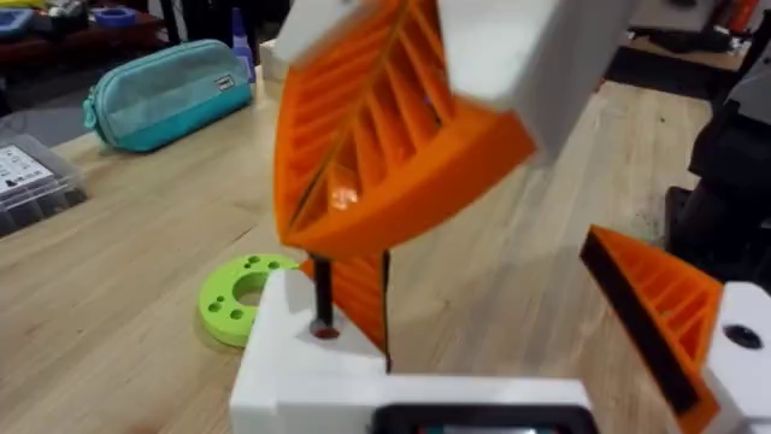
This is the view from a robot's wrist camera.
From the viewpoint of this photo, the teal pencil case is 54.7 centimetres away.
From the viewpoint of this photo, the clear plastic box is 43.1 centimetres away.
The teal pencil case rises 9.0 centimetres from the tabletop.
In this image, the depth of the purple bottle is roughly 72.1 centimetres.
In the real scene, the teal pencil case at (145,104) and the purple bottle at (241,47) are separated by 23.3 centimetres, point to point.
